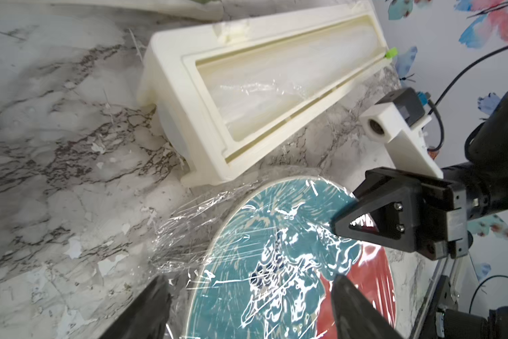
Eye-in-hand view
the plastic wrap near (x=200, y=226) z distance from camera (cm) = 20.3
the plastic wrap near (x=200, y=226) lateral displacement (cm) = 4.1 left
